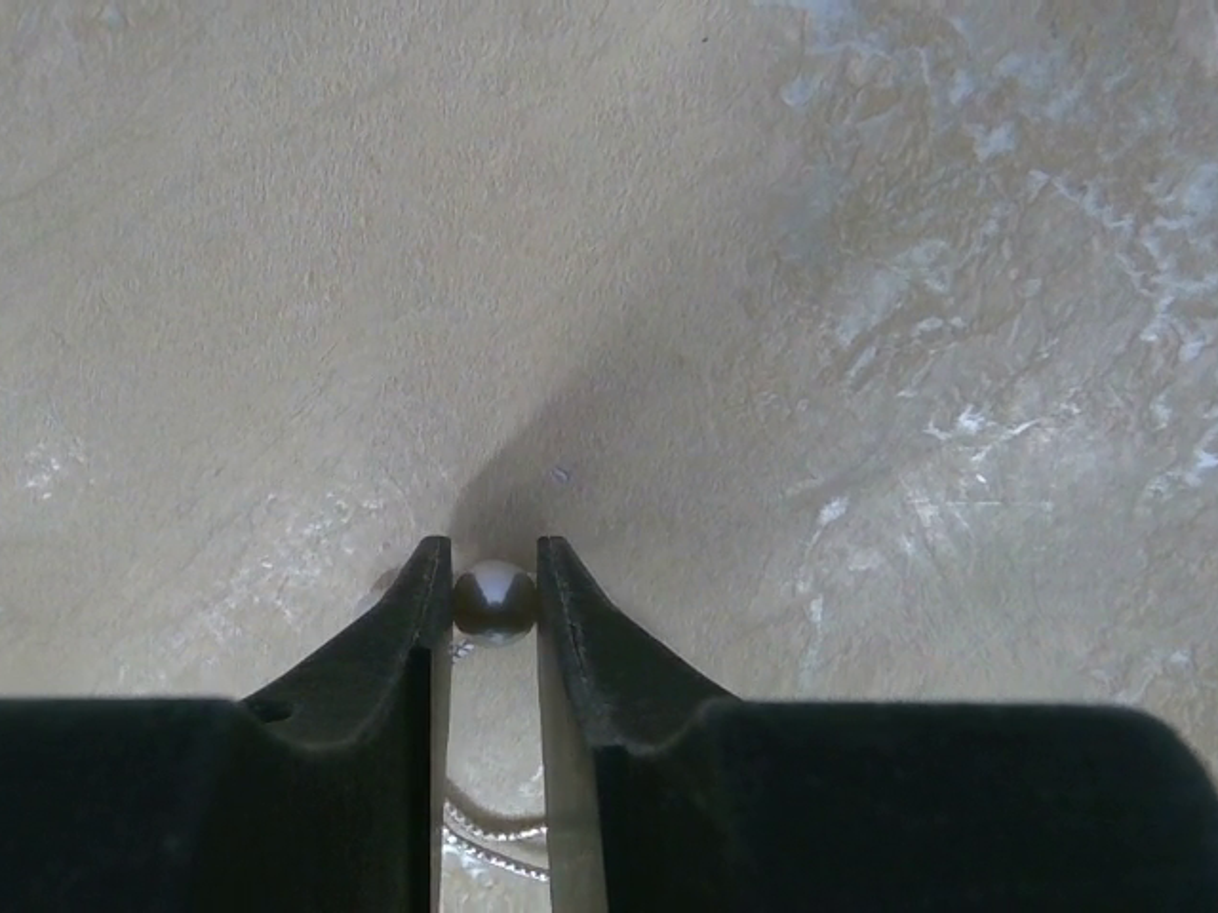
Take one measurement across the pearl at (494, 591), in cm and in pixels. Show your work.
Actual size ≈ 1.4 cm
Endpoints: (494, 562), (494, 643)
Size in the image = 643 - 562 = 81 px
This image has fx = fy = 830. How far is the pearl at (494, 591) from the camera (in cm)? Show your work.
Depth = focal length × actual size / size in the image = 830 × 1.4 / 81 = 14.3 cm
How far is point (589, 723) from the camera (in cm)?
6.8
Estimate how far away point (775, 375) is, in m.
0.144
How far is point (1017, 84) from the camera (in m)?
0.129
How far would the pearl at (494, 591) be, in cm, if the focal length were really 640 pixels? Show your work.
Depth = focal length × actual size / size in the image = 640 × 1.4 / 81 = 11.1 cm
